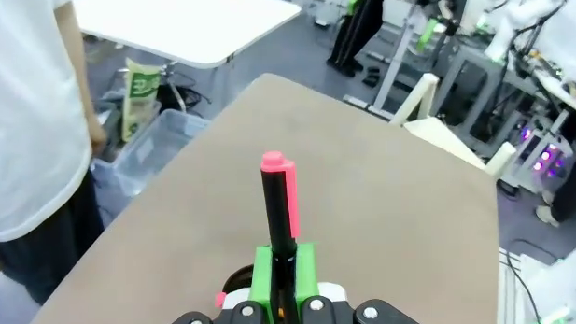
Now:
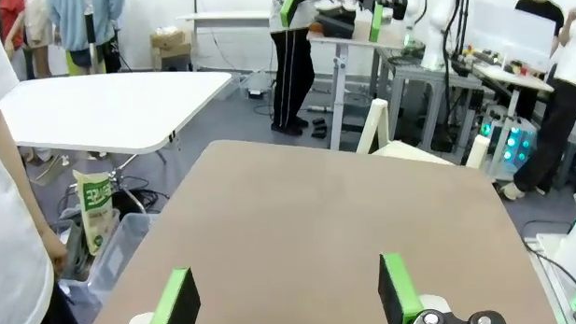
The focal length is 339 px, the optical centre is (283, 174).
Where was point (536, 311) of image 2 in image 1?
[482, 321]
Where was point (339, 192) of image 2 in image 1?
[359, 155]
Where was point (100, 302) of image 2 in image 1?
[120, 186]
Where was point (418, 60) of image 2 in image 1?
[484, 45]
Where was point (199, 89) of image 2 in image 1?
[265, 16]
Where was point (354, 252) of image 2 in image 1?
[352, 212]
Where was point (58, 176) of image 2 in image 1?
[108, 58]
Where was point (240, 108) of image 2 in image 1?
[302, 34]
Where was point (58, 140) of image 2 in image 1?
[122, 36]
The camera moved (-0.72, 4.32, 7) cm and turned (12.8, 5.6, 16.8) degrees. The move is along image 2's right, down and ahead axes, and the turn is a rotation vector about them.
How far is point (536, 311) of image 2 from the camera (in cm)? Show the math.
Match in image 1: (482, 321)
Lens distortion: too large to triangulate
Estimated depth ≈ 34.4 cm
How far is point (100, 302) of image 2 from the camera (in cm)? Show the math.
Match in image 1: (120, 186)
Lens distortion: too large to triangulate
Estimated depth ≈ 128.3 cm
